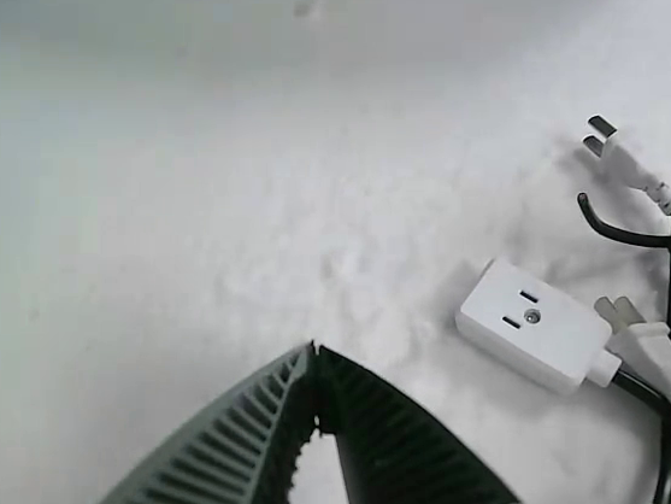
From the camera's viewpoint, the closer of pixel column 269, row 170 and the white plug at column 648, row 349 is the white plug at column 648, row 349.
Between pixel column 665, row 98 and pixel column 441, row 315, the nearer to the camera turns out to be pixel column 441, row 315.
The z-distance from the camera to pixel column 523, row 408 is 19.7 centimeters.
